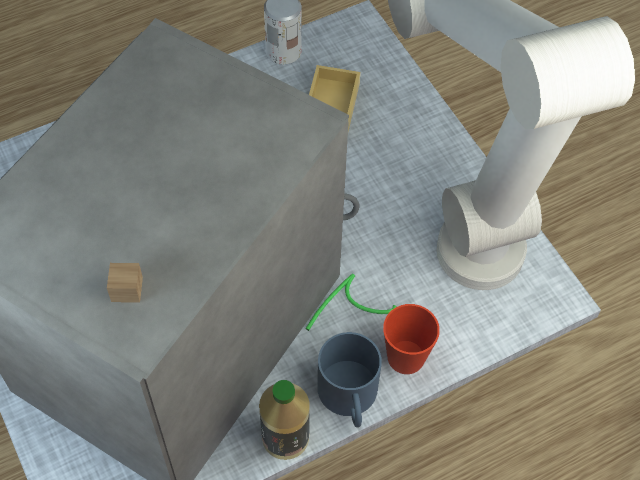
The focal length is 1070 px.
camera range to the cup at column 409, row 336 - 5.4 feet
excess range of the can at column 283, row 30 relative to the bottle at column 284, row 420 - 1.4 feet
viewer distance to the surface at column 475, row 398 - 8.6 feet
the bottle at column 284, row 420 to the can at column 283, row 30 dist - 2.4 feet
